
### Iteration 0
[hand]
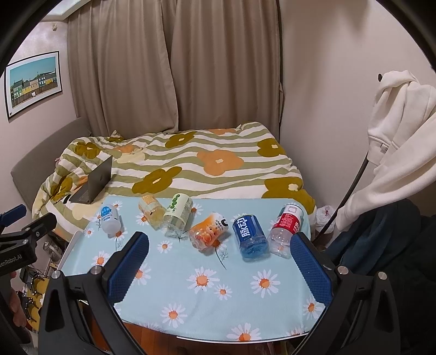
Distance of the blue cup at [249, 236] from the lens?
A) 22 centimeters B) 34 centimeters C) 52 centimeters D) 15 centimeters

B) 34 centimeters


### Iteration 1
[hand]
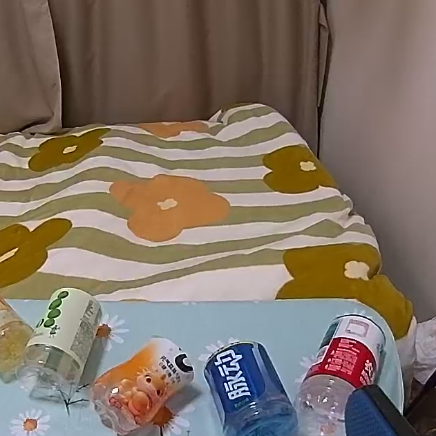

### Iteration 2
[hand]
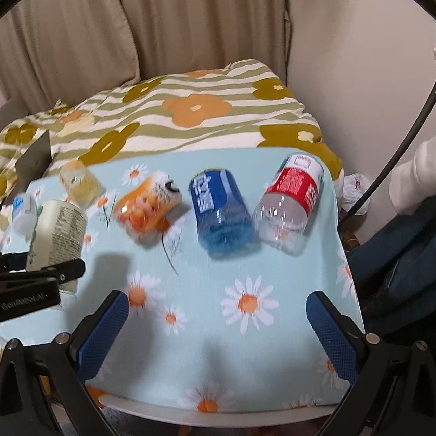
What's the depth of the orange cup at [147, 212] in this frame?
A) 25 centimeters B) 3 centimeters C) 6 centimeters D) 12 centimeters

A) 25 centimeters


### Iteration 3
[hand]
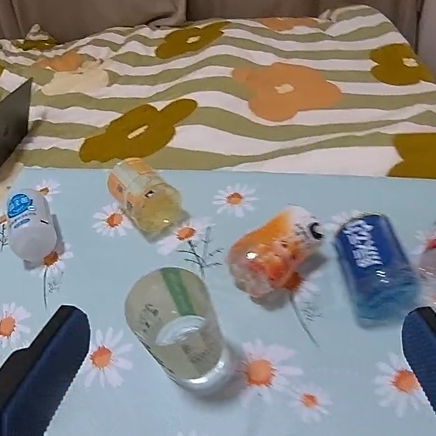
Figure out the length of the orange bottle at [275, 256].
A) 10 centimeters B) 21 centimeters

A) 10 centimeters

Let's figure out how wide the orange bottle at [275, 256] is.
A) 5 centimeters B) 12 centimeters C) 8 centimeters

A) 5 centimeters

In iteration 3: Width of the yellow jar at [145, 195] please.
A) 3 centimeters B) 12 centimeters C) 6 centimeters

C) 6 centimeters

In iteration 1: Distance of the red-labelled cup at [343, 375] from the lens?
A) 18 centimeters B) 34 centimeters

B) 34 centimeters

